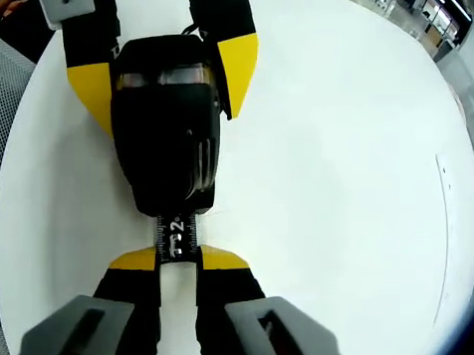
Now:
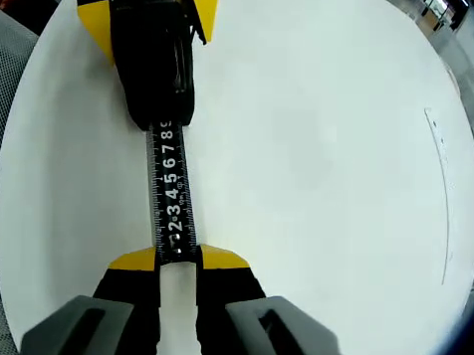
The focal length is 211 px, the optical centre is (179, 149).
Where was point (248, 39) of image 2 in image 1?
[272, 95]
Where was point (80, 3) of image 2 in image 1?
[69, 64]
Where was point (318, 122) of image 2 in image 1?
[338, 200]
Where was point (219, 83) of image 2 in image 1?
[239, 157]
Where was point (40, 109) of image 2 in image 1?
[34, 166]
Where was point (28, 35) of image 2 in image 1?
[25, 64]
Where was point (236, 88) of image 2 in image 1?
[258, 163]
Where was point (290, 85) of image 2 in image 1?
[314, 156]
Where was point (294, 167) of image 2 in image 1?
[308, 253]
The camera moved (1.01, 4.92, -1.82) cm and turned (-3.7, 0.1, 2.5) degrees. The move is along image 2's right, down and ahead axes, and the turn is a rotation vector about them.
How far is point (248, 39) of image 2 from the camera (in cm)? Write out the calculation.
Match in image 1: (272, 95)
Lens distortion: too large to triangulate
Depth by eye ~ 18.3 cm
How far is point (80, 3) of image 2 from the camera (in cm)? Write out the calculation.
Match in image 1: (69, 64)
Lens distortion: too large to triangulate
Depth by eye ~ 9.4 cm
